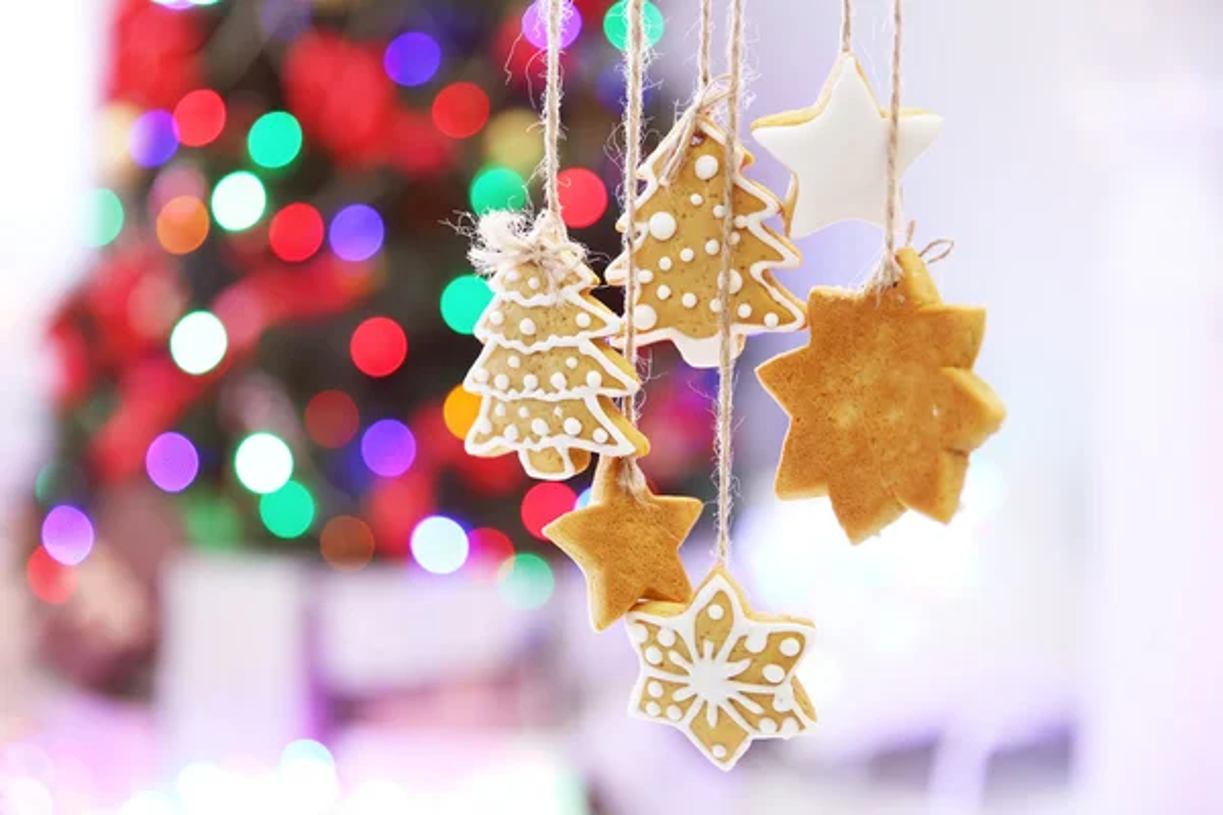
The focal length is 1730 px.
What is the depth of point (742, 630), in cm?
58.4
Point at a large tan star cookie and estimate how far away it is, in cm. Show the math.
Pixel: (883, 402)
Endpoints: (853, 540), (916, 253)
Size in the image = √((916 - 853)² + (540 - 253)²) = 294 px
Physical size ≈ 9.6 cm
Distance from the camera = focal length · physical size / size in the image = 1730 · 9.6 / 294 = 56.5 cm
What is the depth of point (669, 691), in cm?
59.7
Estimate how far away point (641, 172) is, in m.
0.586
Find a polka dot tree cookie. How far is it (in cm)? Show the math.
Pixel: (698, 251)
Endpoints: (683, 129), (716, 365)
Size in the image = √((716 - 683)² + (365 - 129)²) = 238 px
Physical size ≈ 8.1 cm
Distance from the camera = focal length · physical size / size in the image = 1730 · 8.1 / 238 = 58.9 cm
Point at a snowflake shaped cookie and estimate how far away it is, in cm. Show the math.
Pixel: (720, 669)
Endpoints: (628, 614), (810, 724)
Size in the image = √((810 - 628)² + (724 - 614)²) = 213 px
Physical size ≈ 7.2 cm
Distance from the camera = focal length · physical size / size in the image = 1730 · 7.2 / 213 = 58.5 cm
